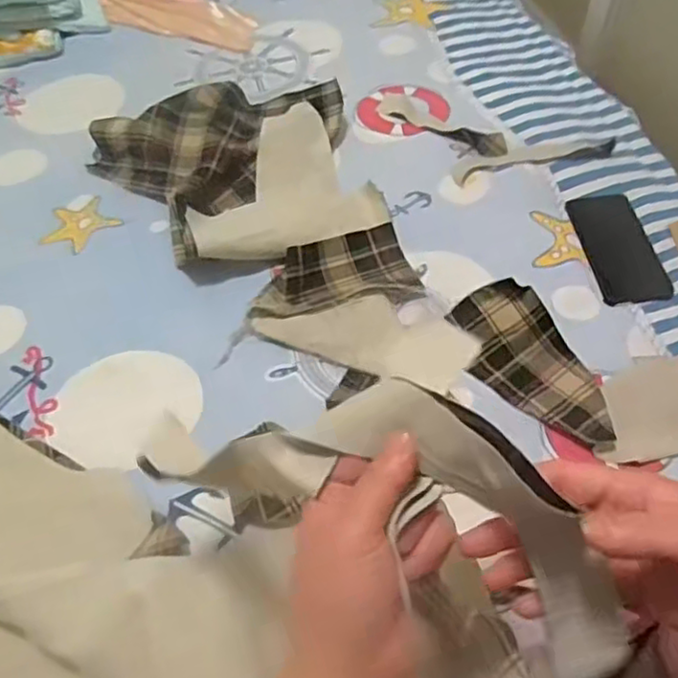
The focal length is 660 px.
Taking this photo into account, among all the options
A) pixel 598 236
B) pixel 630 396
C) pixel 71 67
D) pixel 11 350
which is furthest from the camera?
pixel 71 67

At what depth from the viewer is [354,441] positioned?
31.2cm

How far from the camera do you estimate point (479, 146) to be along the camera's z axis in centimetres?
91.1

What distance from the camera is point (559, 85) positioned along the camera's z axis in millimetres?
1024

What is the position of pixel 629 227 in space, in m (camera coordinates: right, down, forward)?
(0.365, -0.140, 0.835)

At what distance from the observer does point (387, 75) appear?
40.80 inches

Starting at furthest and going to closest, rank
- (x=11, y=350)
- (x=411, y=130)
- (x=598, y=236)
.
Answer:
(x=411, y=130), (x=598, y=236), (x=11, y=350)

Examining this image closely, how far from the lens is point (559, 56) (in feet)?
3.537

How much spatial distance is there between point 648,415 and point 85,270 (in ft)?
2.152

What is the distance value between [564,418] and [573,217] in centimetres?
32.5

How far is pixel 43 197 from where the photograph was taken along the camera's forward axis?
87.7 cm

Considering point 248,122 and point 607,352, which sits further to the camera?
point 248,122

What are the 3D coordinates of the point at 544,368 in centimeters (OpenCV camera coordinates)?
(21.3, 3.0, 69.0)

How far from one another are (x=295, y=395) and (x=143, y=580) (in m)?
0.244

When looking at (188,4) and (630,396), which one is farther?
(188,4)

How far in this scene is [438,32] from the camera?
1.108 m

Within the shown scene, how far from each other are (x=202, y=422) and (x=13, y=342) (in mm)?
246

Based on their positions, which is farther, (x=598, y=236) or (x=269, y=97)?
(x=269, y=97)

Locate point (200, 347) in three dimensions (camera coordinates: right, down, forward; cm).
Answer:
(-15.2, 0.9, 73.1)

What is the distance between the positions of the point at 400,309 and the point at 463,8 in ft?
2.283

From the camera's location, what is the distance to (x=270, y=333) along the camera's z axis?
0.734 meters

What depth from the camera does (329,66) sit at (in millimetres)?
1051

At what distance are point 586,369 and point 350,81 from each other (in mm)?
590
